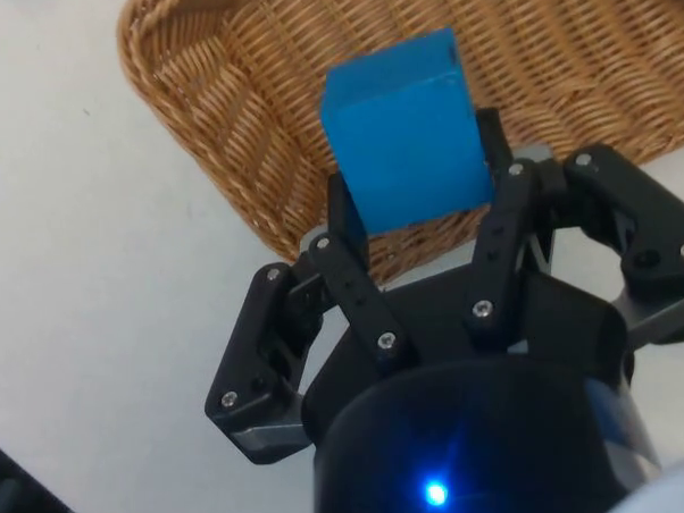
### Which is closer to the camera if you compare the point at (675, 77) and the point at (303, 145)?
the point at (675, 77)

### how far is it the point at (675, 77) to the point at (51, 250)
Give it in centimeters. Roughly is fine. Spell it out.
thirty-nine centimetres

### What's the camera's distance to the point at (135, 127), in centimeters? Roughly is fine. Spell it out.
forty-two centimetres

### Is it the case that the point at (51, 250) is closer to the camera than the point at (280, 178)? True or false?
false

### distance camera the point at (551, 60)
Give it in centimeters. Roughly is fine. Spell it out.
thirty-six centimetres

### Estimate how far from the lens the point at (582, 76) is. Give it in centimeters. Roughly is fine. Spell it out.
thirty-six centimetres

